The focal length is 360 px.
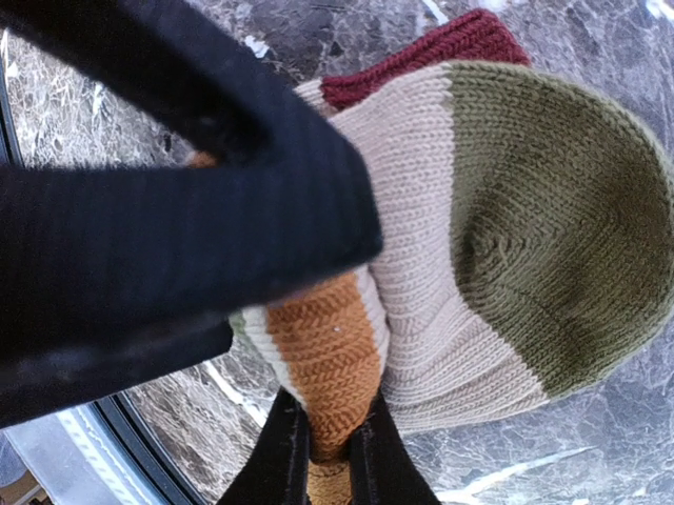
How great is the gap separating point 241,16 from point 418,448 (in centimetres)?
13.5

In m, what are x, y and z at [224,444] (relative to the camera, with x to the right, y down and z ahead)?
(-0.042, 0.079, 0.131)

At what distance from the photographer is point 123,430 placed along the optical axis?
6.42 inches

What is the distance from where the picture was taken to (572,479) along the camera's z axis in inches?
3.29

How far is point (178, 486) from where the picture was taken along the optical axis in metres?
0.163

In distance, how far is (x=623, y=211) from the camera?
4.9 centimetres

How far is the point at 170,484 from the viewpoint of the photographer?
0.544ft

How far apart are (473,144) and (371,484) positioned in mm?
55

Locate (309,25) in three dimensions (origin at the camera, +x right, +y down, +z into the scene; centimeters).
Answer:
(-0.4, -5.5, 7.5)

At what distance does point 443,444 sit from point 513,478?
0.029m

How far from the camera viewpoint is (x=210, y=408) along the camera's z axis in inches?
4.96

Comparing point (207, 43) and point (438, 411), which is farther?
point (438, 411)

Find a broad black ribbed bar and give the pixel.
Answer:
(191,210)

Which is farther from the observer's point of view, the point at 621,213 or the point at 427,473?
the point at 427,473

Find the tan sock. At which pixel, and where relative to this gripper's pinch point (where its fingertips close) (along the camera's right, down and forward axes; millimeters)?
[474,221], offset (26, -36, -17)

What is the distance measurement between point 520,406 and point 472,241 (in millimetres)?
45

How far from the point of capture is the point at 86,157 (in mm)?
113

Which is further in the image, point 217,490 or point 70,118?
point 217,490

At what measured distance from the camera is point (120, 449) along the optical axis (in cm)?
17.4
